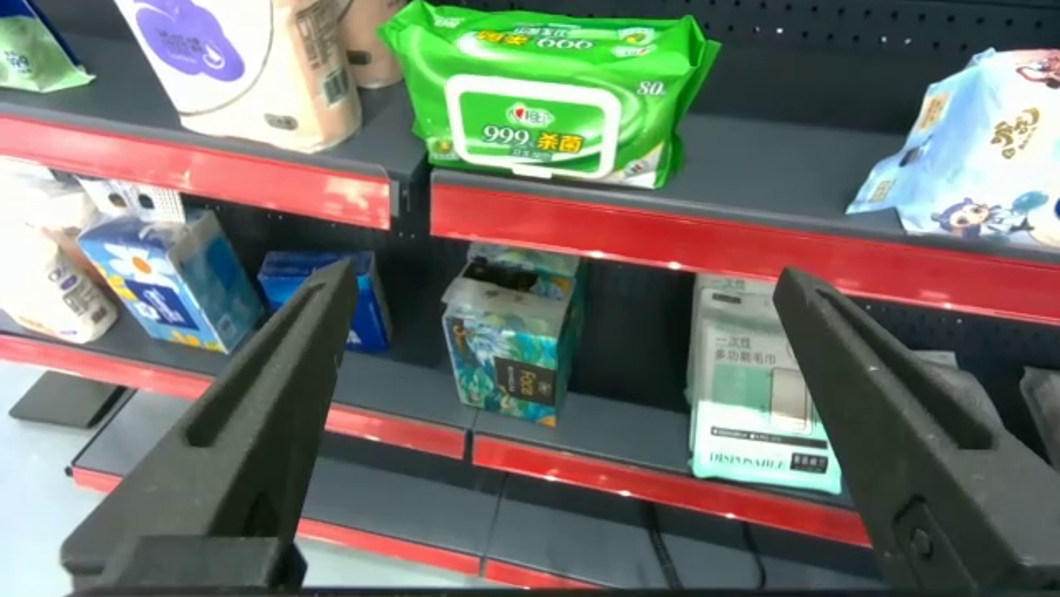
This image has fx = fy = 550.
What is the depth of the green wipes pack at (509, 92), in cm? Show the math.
True size ~ 18.7 cm
Opposite edges: (408, 87), (689, 103)
Size in pixels = sqrt((689 - 408)**2 + (103 - 87)**2) = 281 px
Depth = focal length * true size / size in pixels = 550 * 18.7 / 281 = 36.6 cm
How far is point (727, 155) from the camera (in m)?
0.439
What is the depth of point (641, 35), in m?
0.355
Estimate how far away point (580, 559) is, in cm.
92.3
